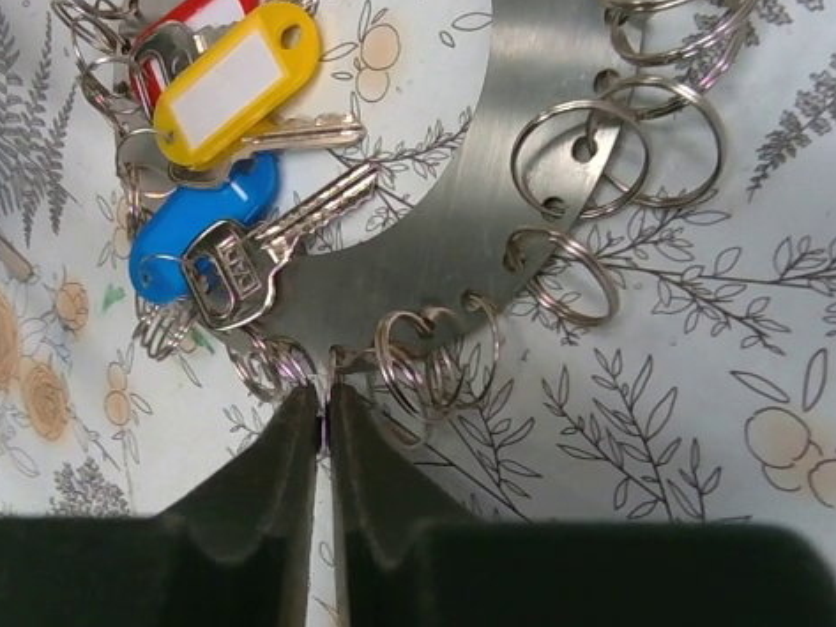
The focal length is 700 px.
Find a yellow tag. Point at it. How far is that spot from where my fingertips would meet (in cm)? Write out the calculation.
Where the fingertips would meet: pixel (322, 401), depth ~ 14.9 cm
Yellow tag: pixel (264, 60), depth ~ 15.9 cm
Ahead = object depth - fingertip depth = 15.9 - 14.9 = 1.0 cm
Right of the fingertips ~ -1.4 cm
Down from the fingertips ~ -7.7 cm
Distance = sqrt(ahead**2 + right**2 + down**2) = sqrt(1.0**2 + (-1.4)**2 + (-7.7)**2) = 7.9 cm
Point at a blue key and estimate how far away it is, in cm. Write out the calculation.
Position in the image: (244, 198)
Opposite edges: (136, 289), (269, 152)
Apparent span = sqrt((269 - 136)**2 + (289 - 152)**2) = 191 px
Physical span ~ 4.9 cm
Distance from the camera = focal length * physical span / apparent span = 700 * 4.9 / 191 = 18.0 cm
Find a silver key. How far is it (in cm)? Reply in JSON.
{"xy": [235, 287], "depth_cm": 16.4}
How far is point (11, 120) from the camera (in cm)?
24.4
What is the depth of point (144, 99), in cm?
18.1
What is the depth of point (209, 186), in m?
0.168
